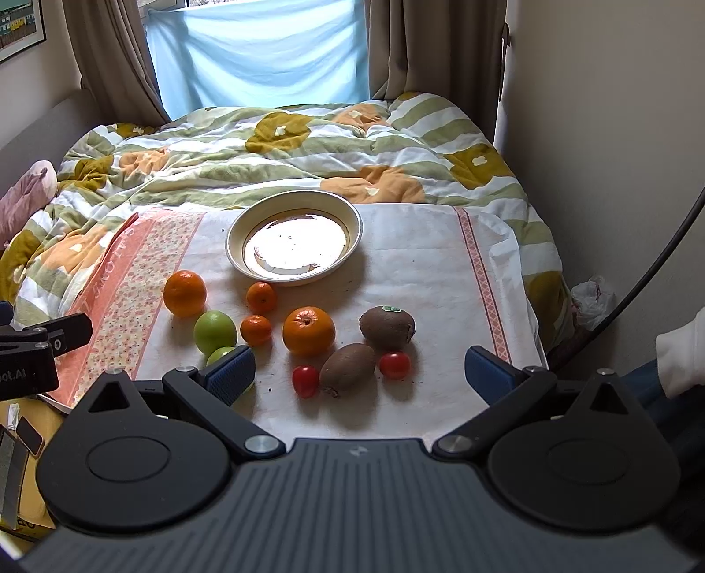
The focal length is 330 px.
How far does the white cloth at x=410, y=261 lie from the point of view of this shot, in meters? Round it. Approx. 0.46 m.
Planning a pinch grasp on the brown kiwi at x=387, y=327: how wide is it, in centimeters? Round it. Approx. 6 cm.
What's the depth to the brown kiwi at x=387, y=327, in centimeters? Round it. Approx. 35 cm.
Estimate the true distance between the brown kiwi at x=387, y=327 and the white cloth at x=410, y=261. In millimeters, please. Approx. 141 mm.
